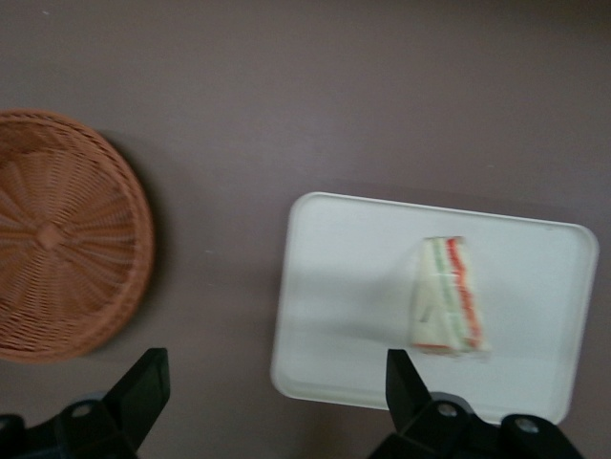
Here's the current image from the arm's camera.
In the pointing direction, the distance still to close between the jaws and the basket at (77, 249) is 299mm.
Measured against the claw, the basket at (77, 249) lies left.
